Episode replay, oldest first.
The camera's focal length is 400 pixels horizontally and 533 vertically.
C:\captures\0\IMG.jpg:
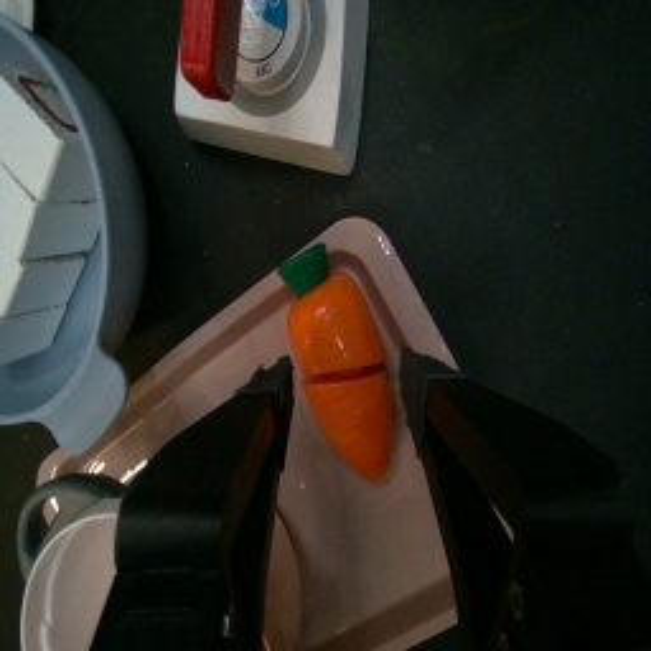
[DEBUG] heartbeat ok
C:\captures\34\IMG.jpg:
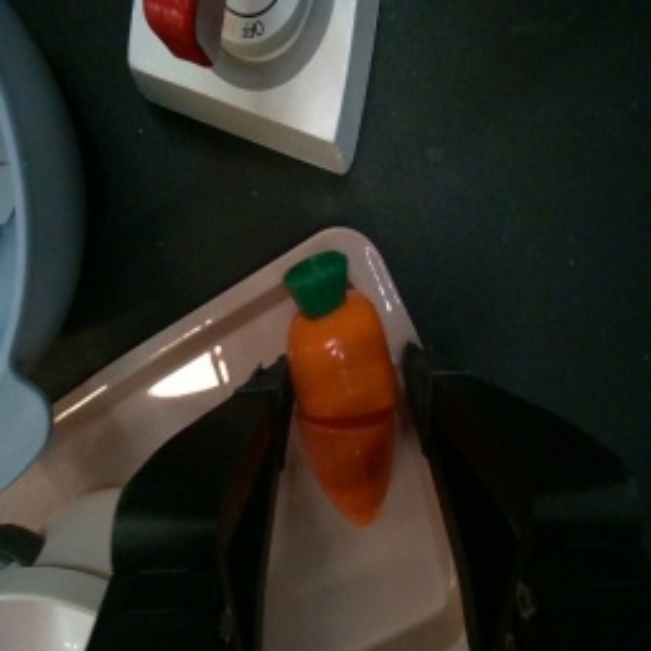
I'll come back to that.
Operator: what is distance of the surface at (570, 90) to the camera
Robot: 13.6 centimetres.
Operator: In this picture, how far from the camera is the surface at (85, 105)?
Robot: 14.5 centimetres.
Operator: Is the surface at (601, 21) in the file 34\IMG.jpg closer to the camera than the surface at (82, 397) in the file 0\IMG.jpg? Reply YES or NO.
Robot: YES.
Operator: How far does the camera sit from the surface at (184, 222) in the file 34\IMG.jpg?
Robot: 14.8 centimetres.
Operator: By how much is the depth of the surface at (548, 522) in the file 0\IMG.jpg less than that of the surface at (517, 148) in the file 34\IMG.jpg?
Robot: 7.9 centimetres.
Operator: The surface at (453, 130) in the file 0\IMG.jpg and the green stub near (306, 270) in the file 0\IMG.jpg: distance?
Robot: 8.1 centimetres.
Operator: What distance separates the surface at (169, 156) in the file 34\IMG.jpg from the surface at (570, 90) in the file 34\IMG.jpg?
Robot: 14.2 centimetres.
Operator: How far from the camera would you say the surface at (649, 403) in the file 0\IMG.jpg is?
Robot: 17.0 centimetres.
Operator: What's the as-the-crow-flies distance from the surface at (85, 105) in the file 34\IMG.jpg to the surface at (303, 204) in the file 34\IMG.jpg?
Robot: 8.5 centimetres.
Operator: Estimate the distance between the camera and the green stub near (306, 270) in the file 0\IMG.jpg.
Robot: 15.9 centimetres.
